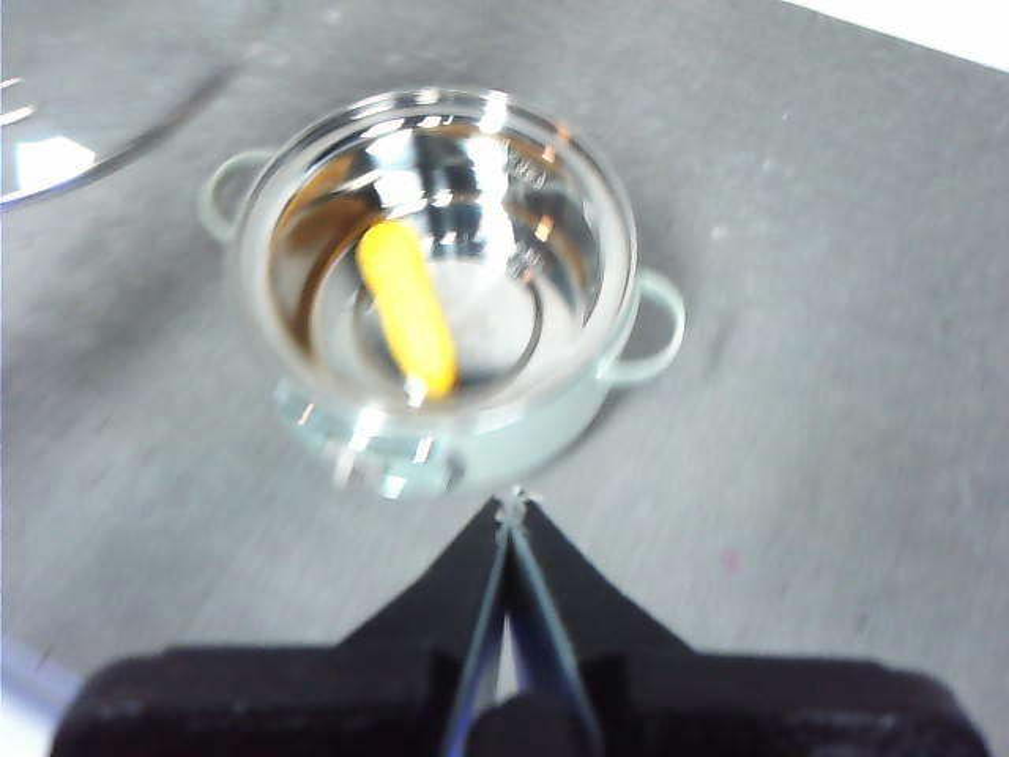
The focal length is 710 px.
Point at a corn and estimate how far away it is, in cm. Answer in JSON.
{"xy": [409, 311], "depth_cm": 46.0}
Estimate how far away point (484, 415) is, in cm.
38.2
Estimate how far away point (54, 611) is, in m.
0.469
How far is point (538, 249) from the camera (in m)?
0.499
